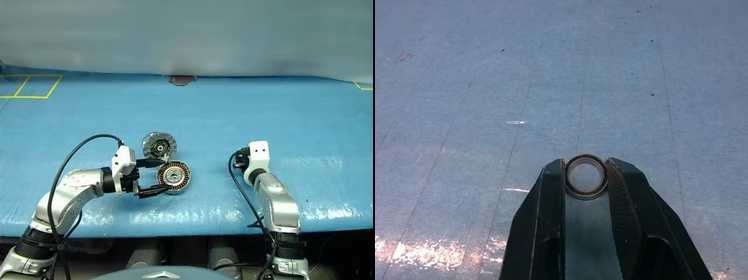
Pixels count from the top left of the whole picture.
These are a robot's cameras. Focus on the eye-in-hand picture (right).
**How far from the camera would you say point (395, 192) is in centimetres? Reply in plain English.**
The distance between the lens and point (395, 192) is 11.2 cm.

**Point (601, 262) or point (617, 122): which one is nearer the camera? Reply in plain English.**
Comparing point (601, 262) and point (617, 122), the smaller distance from the camera belongs to point (601, 262).

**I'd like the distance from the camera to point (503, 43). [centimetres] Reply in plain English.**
The distance from the camera to point (503, 43) comes out to 16.6 cm.

